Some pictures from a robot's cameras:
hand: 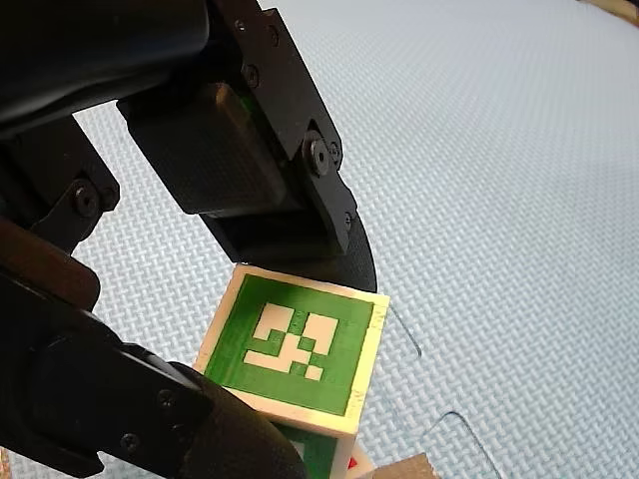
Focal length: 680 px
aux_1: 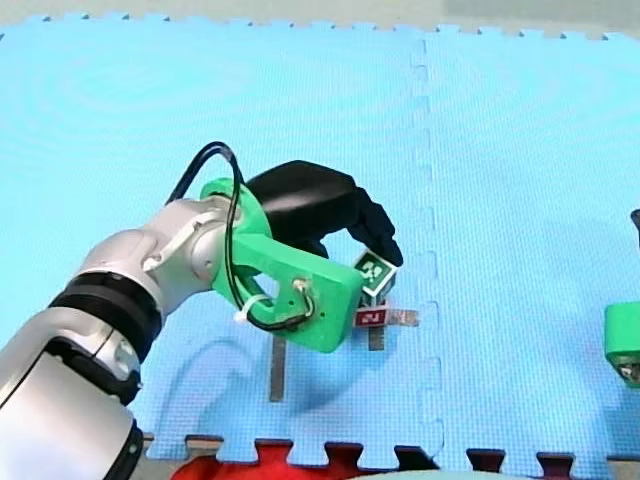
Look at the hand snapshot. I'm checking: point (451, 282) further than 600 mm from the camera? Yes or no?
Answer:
No
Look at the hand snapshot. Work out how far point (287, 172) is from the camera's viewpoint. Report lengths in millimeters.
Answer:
121 mm
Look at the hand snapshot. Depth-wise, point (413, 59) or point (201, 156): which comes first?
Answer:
Point (201, 156)
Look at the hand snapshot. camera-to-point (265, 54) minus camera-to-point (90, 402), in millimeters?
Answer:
24 mm
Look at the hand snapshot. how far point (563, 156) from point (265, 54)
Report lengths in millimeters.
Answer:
273 mm
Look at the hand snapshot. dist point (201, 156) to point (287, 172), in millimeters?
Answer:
17 mm
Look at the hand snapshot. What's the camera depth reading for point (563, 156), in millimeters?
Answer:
329 mm
